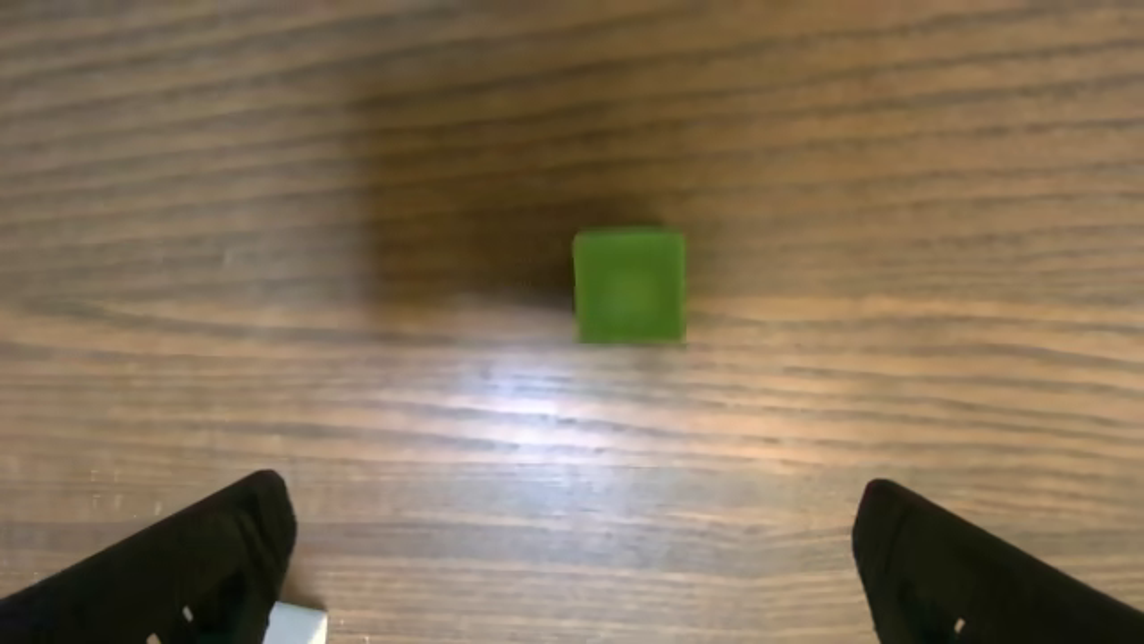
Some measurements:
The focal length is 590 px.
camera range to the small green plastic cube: 14.0 cm
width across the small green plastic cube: 2.6 cm
